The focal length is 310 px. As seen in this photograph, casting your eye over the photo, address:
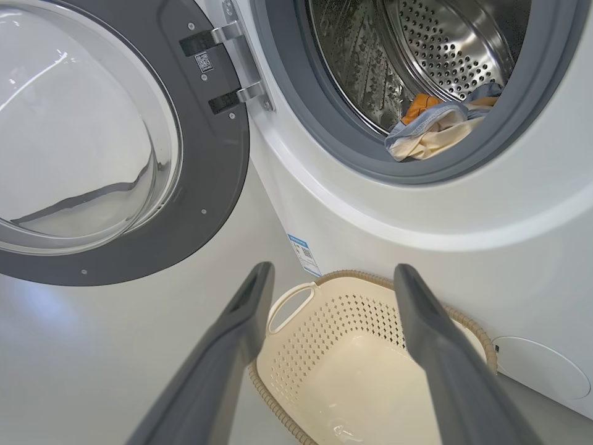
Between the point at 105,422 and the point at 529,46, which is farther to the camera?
the point at 105,422

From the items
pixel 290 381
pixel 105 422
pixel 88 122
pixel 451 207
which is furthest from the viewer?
pixel 105 422

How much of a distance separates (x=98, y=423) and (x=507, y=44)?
3.054 feet

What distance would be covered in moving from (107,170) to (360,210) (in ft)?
1.07

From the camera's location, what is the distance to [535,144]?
0.20 meters

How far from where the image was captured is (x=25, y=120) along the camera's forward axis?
13.55 inches

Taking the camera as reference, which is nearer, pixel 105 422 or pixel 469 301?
pixel 469 301

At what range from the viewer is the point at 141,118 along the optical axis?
1.232 feet

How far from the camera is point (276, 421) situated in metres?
0.46

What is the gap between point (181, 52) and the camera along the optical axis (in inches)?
14.41

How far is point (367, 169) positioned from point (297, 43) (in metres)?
0.18

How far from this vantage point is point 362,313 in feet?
1.61

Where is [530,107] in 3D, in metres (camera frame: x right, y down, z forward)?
(0.161, -0.079, 0.190)

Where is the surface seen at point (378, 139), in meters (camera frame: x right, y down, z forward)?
(0.105, -0.106, 0.377)

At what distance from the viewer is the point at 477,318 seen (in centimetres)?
33.5

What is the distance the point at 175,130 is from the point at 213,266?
49.7 centimetres

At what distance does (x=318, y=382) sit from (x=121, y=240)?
367 mm

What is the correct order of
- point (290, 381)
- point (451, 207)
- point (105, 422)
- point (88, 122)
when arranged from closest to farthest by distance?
1. point (451, 207)
2. point (88, 122)
3. point (290, 381)
4. point (105, 422)

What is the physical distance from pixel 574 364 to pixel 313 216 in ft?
1.19

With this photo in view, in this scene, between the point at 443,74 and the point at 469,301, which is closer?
the point at 469,301

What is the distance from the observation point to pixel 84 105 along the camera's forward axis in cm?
35.2

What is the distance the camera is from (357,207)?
0.41 m

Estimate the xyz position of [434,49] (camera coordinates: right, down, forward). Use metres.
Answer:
(0.241, -0.303, 0.501)
